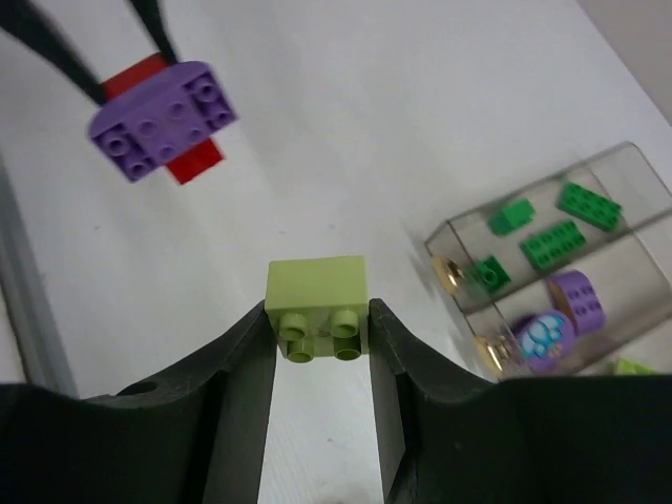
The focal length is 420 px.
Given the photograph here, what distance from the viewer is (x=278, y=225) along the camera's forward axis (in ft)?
1.337

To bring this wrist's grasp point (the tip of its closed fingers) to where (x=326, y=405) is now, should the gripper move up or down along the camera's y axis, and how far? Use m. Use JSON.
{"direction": "down", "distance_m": 0.114}

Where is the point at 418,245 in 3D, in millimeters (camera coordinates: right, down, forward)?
(80, -10, 416)

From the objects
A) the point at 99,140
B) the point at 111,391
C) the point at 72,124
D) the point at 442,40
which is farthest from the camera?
the point at 442,40

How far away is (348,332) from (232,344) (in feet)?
0.146

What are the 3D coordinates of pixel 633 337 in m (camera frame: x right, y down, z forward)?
(0.295, 0.082, 0.410)

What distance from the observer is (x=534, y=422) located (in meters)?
0.031

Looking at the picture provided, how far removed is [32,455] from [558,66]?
1.972ft

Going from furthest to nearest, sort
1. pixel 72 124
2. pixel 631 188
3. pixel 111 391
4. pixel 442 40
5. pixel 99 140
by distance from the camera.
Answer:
pixel 442 40
pixel 631 188
pixel 72 124
pixel 111 391
pixel 99 140

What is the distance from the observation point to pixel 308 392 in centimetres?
36.7

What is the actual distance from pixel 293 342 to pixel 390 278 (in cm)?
27.1

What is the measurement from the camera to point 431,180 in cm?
43.8

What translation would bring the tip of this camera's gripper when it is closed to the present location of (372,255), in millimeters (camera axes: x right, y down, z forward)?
(39, -19, 259)

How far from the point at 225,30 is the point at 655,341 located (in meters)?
0.564

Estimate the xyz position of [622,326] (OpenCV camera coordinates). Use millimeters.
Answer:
(286, 71, 413)

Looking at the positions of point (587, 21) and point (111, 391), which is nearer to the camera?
point (111, 391)

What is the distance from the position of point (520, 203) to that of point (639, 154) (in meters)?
0.141

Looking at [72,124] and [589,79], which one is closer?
[72,124]

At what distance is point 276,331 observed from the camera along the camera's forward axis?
13.6 centimetres

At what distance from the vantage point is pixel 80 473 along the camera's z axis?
0.040 metres

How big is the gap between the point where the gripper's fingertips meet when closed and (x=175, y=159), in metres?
0.128

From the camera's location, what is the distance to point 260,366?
4.35 inches

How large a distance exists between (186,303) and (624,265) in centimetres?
44.4

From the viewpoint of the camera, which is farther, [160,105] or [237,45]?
[237,45]

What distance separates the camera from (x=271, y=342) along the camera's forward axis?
0.129m

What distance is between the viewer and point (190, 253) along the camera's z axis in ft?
1.282

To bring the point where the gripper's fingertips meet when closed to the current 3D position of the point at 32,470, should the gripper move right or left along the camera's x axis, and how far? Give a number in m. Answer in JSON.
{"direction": "left", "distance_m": 0.020}
